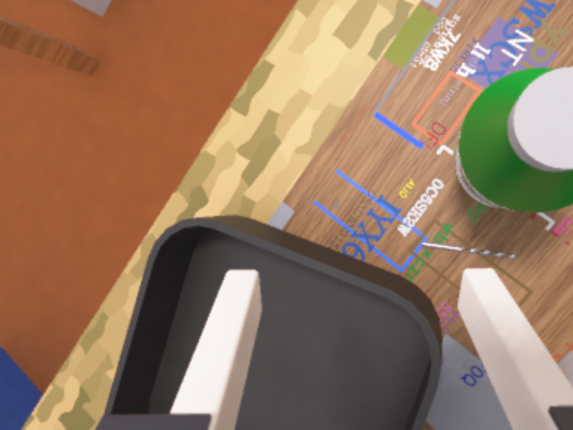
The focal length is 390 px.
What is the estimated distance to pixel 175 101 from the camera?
51.74 inches

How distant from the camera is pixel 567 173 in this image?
12.3 cm

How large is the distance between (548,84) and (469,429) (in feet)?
0.797

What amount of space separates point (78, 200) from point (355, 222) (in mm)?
1420

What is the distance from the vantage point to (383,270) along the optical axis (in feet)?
0.895

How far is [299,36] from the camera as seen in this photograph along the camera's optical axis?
295mm

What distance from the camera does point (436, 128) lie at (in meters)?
0.258

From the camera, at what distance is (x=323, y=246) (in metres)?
0.293

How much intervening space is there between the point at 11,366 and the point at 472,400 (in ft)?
5.861

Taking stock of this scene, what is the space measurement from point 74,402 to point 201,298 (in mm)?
169

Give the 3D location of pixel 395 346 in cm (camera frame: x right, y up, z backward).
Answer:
(7.8, -9.3, -27.2)

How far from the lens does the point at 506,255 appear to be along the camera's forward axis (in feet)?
0.790

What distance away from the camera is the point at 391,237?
27.4 centimetres

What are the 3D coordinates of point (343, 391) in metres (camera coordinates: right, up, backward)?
(0.043, -0.129, -0.289)

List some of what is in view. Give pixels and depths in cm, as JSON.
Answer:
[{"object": "bottle", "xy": [543, 135], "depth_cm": 10.8}, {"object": "tray", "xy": [305, 354], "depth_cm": 29.9}]
